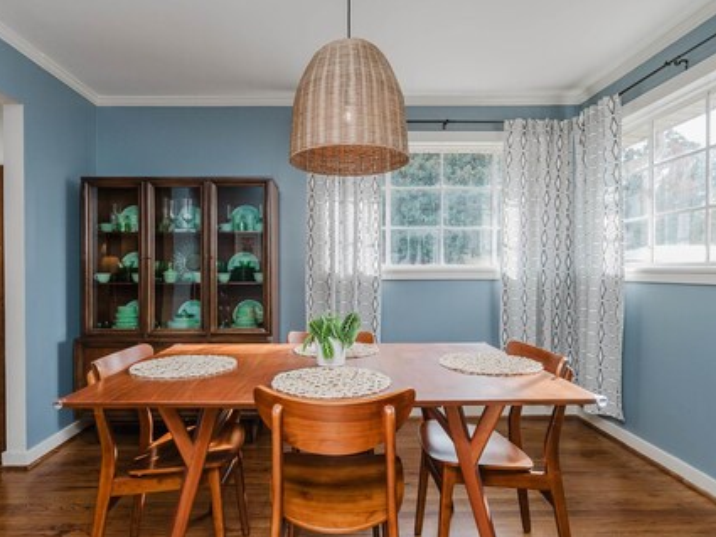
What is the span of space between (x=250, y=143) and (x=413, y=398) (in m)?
2.97

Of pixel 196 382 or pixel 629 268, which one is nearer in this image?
pixel 196 382

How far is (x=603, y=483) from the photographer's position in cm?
264

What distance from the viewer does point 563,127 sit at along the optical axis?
12.5 ft

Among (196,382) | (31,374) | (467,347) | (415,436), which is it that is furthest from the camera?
(415,436)

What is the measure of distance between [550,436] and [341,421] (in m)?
0.87

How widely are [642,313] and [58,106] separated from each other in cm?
390

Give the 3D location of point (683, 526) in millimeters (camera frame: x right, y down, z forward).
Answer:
(1424, 1137, 2188)

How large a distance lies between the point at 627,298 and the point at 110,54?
3.55m

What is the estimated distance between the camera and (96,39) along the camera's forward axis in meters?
2.92

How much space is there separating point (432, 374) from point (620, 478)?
1646 mm

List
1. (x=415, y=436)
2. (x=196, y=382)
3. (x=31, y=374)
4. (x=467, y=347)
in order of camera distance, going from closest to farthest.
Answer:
(x=196, y=382)
(x=467, y=347)
(x=31, y=374)
(x=415, y=436)

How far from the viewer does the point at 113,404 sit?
4.48 ft

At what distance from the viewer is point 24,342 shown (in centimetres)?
281

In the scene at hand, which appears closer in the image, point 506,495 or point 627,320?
point 506,495

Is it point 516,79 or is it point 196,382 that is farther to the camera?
point 516,79

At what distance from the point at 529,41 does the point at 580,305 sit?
1.73m

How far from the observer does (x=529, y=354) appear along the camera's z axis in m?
2.11

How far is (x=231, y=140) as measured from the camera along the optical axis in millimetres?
3829

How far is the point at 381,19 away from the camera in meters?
2.78

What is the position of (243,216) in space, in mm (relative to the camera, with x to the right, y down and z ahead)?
(-816, -360, 3557)

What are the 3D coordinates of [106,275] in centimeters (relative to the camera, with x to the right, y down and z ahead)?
(-175, 5, 344)

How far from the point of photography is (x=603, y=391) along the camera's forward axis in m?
3.27
